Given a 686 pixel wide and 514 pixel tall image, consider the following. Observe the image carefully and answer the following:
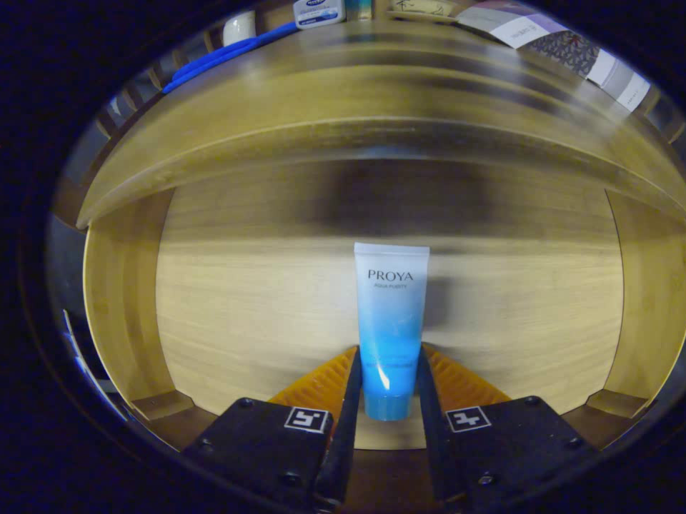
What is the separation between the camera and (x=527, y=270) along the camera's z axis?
0.389 feet

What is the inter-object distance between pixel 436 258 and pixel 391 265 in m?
0.048

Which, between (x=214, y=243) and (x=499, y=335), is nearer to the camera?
(x=499, y=335)

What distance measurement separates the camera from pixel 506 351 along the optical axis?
0.110 m

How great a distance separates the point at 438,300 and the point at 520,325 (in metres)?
0.064

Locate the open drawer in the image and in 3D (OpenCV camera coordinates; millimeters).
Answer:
(251,313), at (-67, 44, 149)

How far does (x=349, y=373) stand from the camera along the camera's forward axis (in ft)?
0.333

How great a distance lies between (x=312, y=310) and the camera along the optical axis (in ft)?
0.467

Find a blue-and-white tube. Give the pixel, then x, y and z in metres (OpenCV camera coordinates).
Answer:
(391, 325), at (0.022, 0.038, 0.104)

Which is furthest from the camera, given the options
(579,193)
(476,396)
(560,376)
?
(579,193)

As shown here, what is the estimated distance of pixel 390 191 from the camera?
5.97 inches

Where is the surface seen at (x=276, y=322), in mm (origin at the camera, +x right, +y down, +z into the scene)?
(-46, 49, 144)

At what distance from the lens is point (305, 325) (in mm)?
141

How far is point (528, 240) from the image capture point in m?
0.123

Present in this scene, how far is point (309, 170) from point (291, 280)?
0.097 metres

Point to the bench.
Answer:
(387, 93)

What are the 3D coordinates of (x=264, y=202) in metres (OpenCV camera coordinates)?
(-0.064, -0.048, 0.169)

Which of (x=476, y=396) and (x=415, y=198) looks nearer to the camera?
(x=476, y=396)

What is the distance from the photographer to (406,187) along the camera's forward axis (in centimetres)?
15.0

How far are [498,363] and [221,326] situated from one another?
20.1 cm
